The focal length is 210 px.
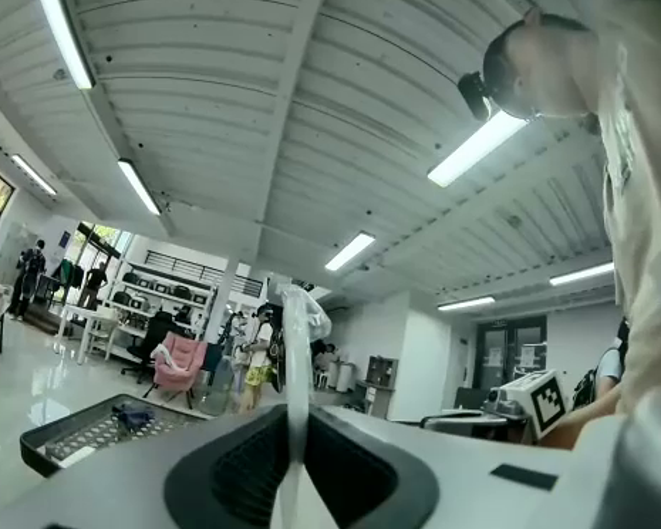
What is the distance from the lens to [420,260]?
11.804ft

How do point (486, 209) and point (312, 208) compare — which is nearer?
point (486, 209)

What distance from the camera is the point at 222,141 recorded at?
2001mm

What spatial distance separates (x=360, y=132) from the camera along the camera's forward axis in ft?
5.977

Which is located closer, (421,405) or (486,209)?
(486,209)

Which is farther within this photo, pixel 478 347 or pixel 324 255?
pixel 478 347

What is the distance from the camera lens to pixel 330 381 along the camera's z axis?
5114mm

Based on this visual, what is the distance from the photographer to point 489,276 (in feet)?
11.525

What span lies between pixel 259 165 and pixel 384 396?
444.3cm

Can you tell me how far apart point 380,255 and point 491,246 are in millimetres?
1692

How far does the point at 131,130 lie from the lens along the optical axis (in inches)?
67.36

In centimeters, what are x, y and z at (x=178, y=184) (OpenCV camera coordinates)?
(-213.2, -125.6, 261.7)

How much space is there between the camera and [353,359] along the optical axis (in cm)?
535.6

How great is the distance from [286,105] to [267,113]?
1.126 ft

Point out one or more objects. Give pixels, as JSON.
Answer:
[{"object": "table", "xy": [70, 437]}, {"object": "straw", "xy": [297, 351]}]

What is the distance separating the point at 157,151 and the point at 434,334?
594.3cm

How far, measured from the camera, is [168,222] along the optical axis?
3.585m

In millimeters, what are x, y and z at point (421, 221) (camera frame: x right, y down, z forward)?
(1158, -568, 2723)
